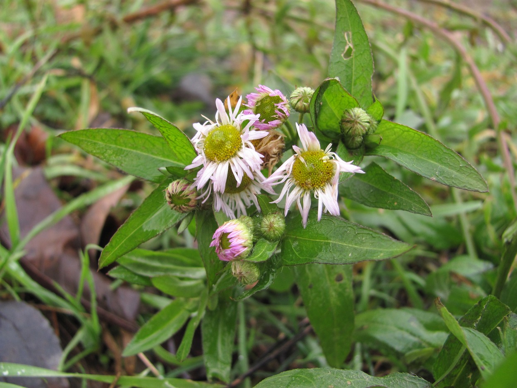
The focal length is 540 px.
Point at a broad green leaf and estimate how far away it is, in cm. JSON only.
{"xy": [334, 242], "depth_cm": 9.8}
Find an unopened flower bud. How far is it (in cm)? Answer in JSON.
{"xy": [233, 240], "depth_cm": 9.7}
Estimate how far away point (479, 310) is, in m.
0.103
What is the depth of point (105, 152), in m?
0.110
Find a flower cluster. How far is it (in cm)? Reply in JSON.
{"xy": [245, 164], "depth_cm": 10.2}
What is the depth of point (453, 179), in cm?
9.9
